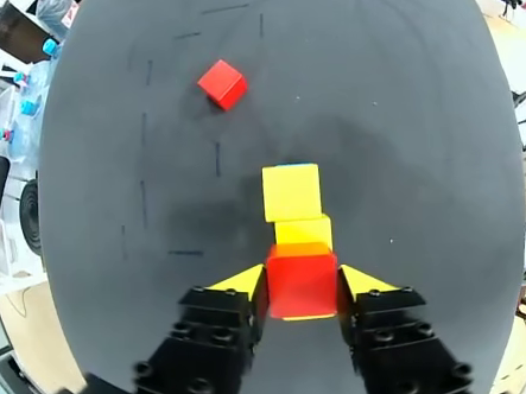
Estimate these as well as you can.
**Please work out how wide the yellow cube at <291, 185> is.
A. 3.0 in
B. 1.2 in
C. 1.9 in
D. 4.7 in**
B.

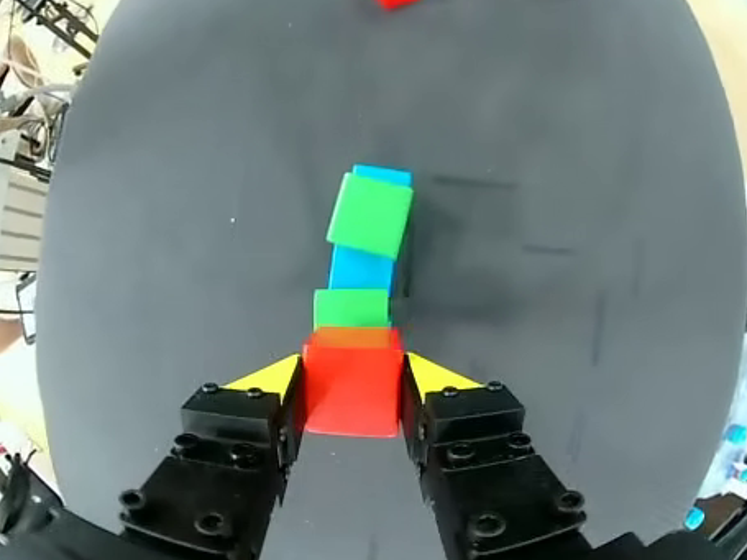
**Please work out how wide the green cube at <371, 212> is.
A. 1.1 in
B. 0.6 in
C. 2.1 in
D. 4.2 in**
A.

